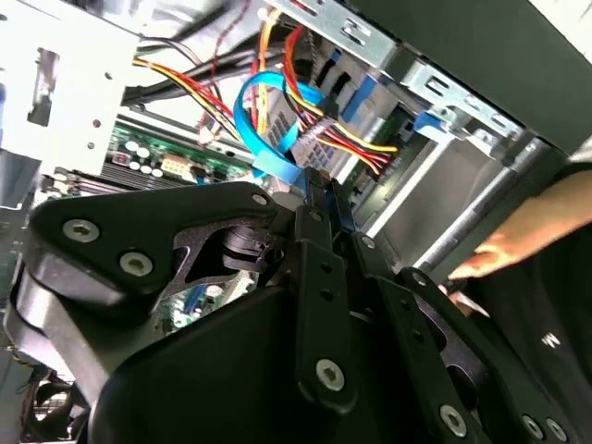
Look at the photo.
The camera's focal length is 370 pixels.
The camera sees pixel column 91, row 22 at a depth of 119 mm.
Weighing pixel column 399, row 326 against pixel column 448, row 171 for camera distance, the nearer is pixel column 399, row 326.
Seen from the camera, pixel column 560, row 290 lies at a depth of 604 mm.
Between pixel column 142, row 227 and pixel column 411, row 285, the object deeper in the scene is pixel column 411, row 285.
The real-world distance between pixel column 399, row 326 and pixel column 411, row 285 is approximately 34 mm.
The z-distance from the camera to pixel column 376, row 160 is 192 mm.
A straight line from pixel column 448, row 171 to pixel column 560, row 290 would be 499 mm long.
